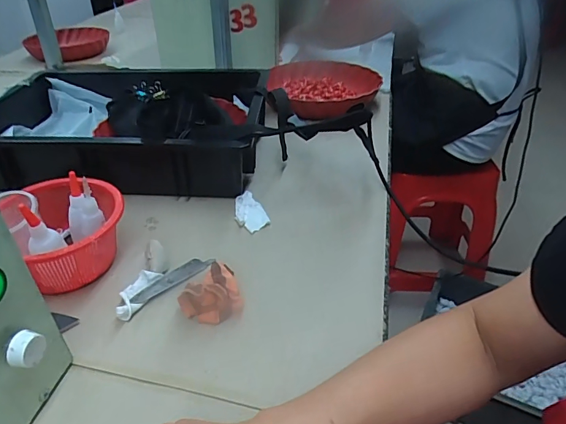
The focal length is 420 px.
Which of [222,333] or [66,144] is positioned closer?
[222,333]

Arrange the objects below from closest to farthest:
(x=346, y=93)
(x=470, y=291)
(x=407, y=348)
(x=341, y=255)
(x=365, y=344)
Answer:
1. (x=407, y=348)
2. (x=365, y=344)
3. (x=341, y=255)
4. (x=346, y=93)
5. (x=470, y=291)

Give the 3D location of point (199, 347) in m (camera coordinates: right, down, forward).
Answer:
(-0.078, 0.125, 0.389)

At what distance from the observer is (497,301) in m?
0.336

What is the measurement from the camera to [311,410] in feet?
0.901

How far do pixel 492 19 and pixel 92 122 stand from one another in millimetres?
861

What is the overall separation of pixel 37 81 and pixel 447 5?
85.0cm

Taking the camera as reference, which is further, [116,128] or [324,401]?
[116,128]

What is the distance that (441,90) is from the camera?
99.4 centimetres

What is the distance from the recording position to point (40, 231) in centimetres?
41.5

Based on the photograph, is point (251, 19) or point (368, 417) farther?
point (251, 19)

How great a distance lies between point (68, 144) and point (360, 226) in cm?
39.5

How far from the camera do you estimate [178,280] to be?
1.508ft

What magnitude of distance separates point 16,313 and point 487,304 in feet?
1.170

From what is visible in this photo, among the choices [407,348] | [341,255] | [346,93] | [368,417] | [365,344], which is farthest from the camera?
[346,93]

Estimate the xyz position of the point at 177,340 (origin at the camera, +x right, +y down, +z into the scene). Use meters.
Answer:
(-0.100, 0.122, 0.395)

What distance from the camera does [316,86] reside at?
0.900 metres

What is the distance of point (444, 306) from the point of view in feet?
4.108

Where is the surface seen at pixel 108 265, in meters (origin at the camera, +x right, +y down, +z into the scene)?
(-0.203, 0.062, 0.478)

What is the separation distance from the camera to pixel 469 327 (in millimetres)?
333

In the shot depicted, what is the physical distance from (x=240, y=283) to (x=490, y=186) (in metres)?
0.910

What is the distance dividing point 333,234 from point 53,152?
390 millimetres

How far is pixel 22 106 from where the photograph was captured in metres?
0.739
